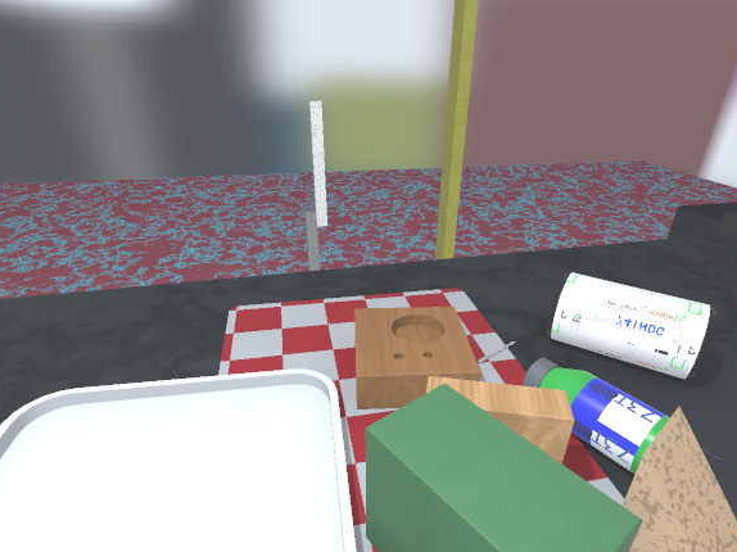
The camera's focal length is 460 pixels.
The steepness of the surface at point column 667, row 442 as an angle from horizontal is 49 degrees.
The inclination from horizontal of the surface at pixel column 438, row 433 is 0 degrees.
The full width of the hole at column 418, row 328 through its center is 4.7 cm.
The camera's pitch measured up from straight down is 64 degrees.
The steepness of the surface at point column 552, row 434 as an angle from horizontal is 90 degrees.
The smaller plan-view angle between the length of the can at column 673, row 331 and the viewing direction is 56 degrees.
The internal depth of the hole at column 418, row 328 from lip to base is 1.1 cm.
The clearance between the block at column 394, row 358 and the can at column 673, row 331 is 8.3 cm.
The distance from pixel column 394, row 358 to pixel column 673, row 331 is 22.6 cm.
